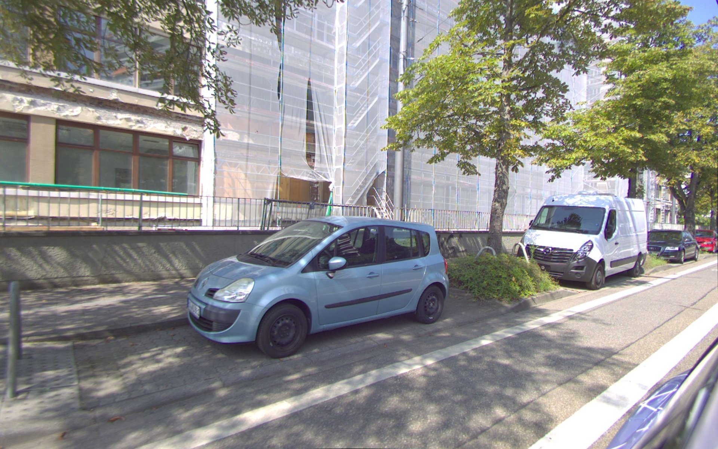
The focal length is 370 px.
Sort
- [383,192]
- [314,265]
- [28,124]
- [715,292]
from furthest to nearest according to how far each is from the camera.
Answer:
[383,192]
[28,124]
[715,292]
[314,265]

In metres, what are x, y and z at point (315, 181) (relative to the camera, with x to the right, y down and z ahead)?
(-2.16, -2.08, 20.68)

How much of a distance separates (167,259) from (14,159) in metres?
15.9

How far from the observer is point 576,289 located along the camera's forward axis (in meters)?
9.06

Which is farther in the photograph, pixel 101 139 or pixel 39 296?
pixel 101 139

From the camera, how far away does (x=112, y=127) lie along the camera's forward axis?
582 inches

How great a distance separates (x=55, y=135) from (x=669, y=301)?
70.1 ft

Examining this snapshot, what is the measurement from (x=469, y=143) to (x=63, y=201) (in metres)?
14.6

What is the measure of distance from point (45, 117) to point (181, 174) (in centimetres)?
744

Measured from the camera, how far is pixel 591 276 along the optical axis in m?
9.12

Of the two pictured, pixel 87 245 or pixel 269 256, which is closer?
pixel 269 256

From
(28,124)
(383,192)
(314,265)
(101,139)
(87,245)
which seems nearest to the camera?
(314,265)

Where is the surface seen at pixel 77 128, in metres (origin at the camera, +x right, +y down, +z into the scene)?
(-10.87, -3.46, 14.57)

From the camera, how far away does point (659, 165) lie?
52.0 feet

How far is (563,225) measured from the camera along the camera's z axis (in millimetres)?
10072

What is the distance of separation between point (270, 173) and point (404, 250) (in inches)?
574

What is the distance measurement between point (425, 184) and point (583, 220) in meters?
13.2

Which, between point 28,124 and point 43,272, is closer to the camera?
point 43,272

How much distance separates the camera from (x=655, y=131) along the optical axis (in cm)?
1311

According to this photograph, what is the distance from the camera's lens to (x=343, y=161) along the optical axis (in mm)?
22010

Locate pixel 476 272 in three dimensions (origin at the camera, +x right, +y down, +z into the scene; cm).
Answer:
(260, 108, 787)

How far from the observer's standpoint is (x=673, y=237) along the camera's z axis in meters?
16.9

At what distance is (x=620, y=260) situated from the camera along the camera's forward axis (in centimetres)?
1010
